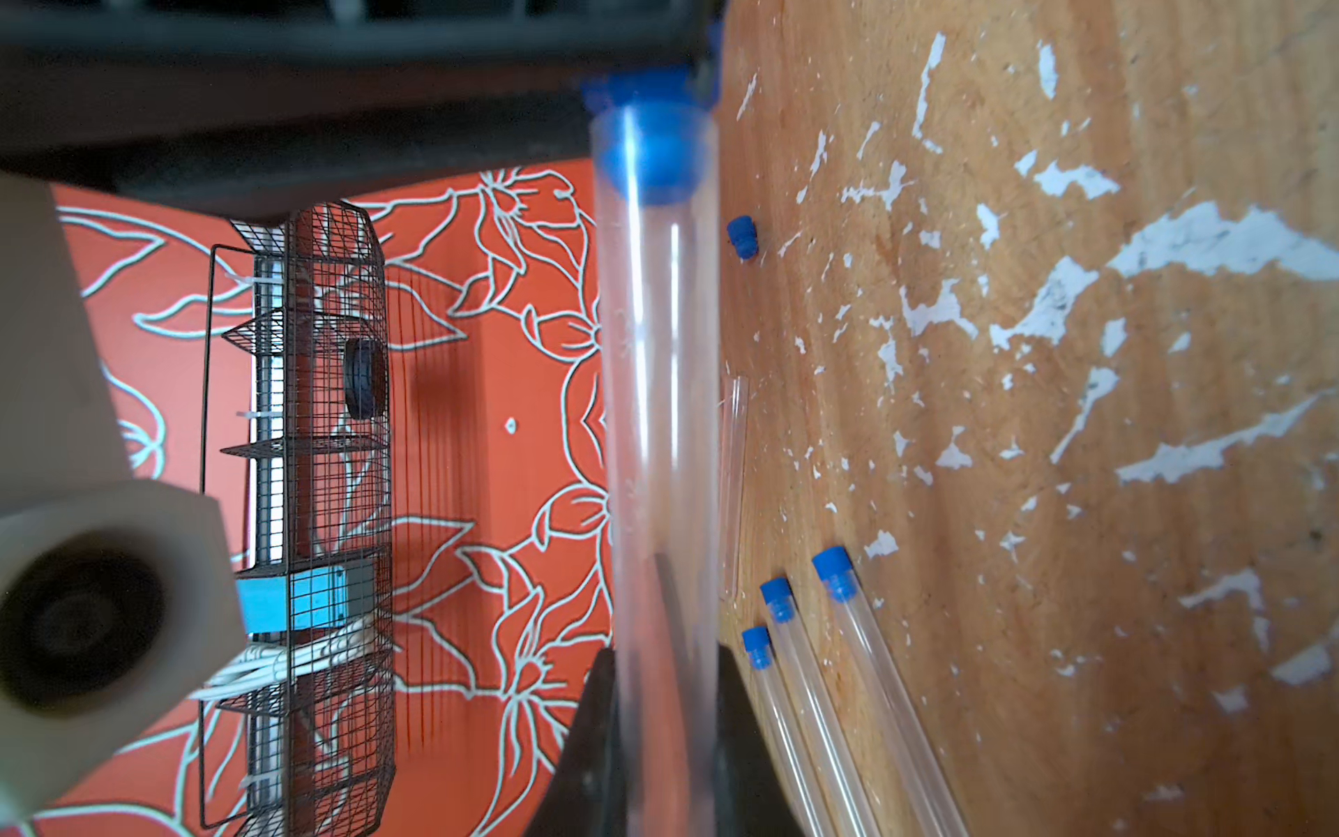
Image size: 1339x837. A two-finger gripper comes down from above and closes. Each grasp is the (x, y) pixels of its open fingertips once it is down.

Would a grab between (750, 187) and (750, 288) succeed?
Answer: Yes

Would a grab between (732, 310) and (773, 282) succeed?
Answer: No

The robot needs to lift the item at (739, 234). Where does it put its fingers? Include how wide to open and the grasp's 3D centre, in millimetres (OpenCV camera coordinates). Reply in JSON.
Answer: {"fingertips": [[740, 294], [759, 179]], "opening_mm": 63, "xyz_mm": [43, -94, 284]}

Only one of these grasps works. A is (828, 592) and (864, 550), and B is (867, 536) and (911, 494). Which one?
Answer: A

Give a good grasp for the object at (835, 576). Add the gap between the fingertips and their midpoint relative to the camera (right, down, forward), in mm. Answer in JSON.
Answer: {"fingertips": [[816, 526], [878, 628]], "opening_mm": 51, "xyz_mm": [77, 73, 218]}

